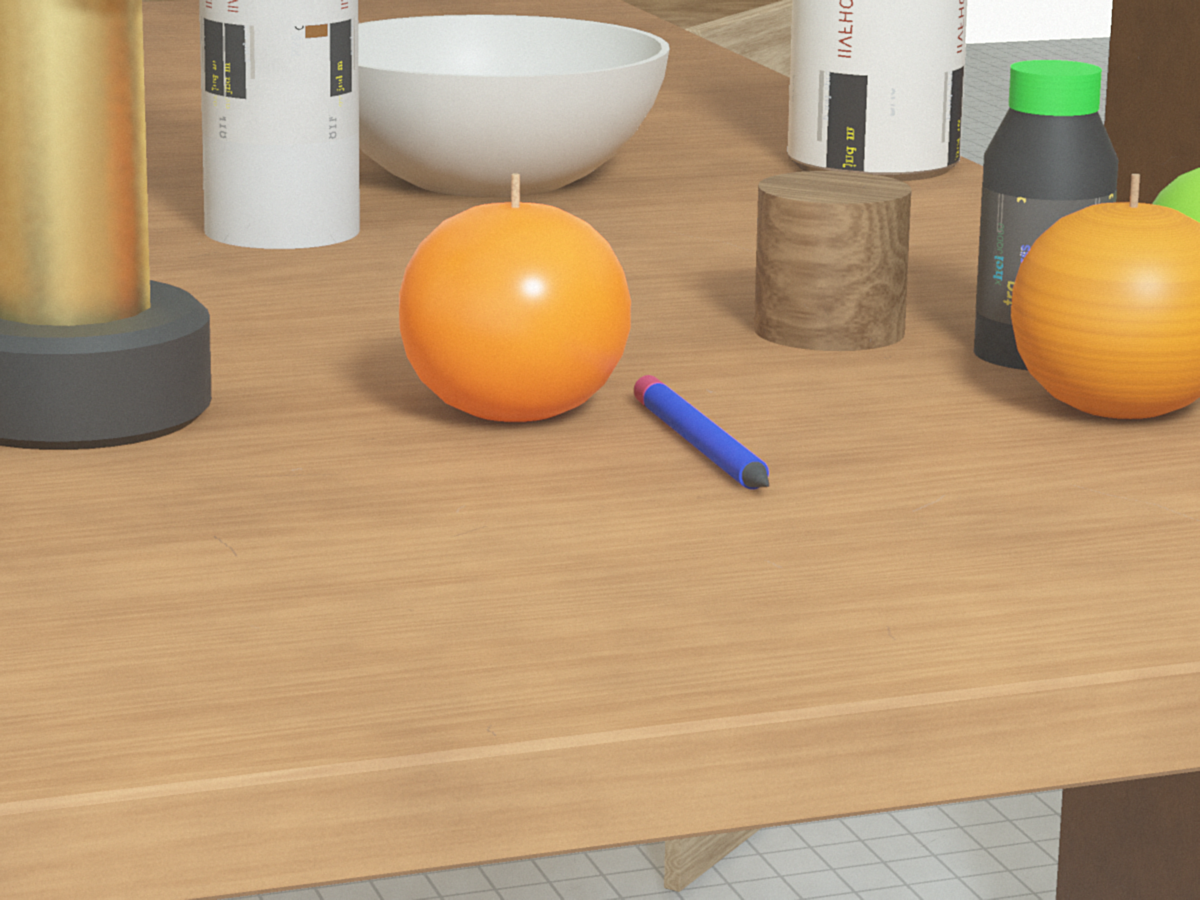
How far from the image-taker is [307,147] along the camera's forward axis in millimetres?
1193

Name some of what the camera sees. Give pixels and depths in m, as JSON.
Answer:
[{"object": "cylinder", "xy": [832, 260], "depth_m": 1.062}]

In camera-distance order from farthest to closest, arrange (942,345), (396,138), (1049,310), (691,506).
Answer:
(396,138), (942,345), (1049,310), (691,506)

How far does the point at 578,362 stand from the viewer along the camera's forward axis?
3.148 feet

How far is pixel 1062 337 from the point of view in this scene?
0.97 m

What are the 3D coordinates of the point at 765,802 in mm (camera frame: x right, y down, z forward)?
(40, 85, 761)

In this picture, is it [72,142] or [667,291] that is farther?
[667,291]

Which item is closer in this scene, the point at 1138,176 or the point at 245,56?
the point at 1138,176

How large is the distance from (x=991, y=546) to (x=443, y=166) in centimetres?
44.9

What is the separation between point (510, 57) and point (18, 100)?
0.47 metres

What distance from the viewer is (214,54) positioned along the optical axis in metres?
1.19

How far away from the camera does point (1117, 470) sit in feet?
3.11

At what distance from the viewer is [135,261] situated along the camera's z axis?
962 millimetres

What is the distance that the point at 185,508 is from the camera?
0.90 m

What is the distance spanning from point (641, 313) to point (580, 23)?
28.4cm

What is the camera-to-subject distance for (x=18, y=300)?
954mm

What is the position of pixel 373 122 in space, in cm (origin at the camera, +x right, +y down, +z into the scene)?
(-9.1, -13.1, 126.5)

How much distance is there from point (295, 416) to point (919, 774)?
0.29m
